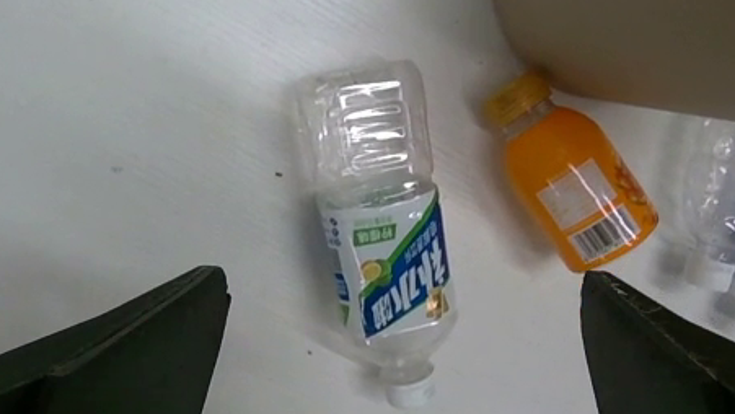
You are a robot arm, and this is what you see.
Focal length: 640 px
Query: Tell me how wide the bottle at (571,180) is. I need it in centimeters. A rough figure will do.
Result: Roughly 6 cm.
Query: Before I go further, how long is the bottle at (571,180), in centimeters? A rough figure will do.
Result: It's about 11 cm long.
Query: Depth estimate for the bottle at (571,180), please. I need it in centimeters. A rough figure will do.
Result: Somewhere near 36 cm.
